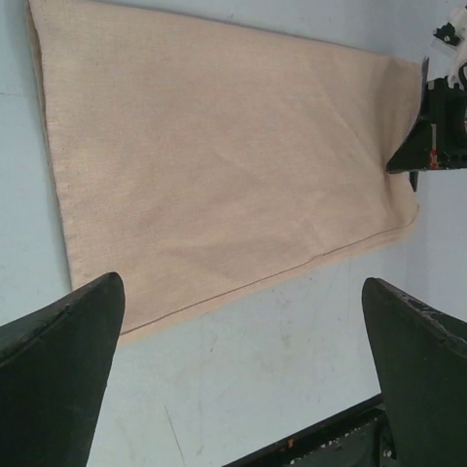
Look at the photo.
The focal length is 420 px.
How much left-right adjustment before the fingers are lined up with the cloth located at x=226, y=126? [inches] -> 0.6 in to the left.
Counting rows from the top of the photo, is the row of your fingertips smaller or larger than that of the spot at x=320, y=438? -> Smaller.
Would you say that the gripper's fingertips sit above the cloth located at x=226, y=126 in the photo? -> No.
